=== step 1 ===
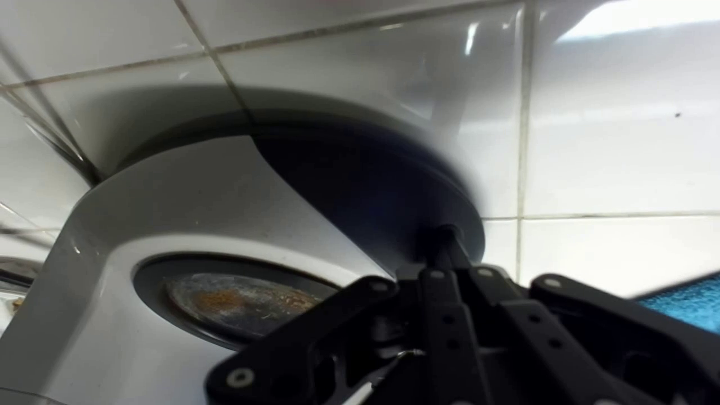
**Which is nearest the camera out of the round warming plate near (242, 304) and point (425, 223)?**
point (425, 223)

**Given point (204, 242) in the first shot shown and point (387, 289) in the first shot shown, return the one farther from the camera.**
point (204, 242) in the first shot shown

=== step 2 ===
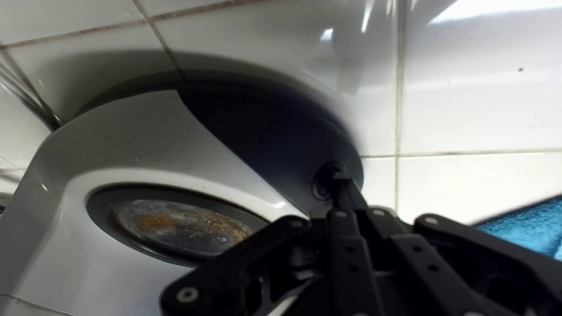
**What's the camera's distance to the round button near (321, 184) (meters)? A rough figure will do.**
0.17 metres

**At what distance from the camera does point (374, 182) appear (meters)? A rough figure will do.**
0.23 metres

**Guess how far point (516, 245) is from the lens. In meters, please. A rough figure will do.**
0.11 metres

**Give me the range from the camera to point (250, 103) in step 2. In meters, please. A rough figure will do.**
0.16 metres

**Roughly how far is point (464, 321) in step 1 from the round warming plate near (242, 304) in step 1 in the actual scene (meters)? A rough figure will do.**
0.15 metres

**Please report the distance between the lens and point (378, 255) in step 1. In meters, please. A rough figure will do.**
0.17 metres

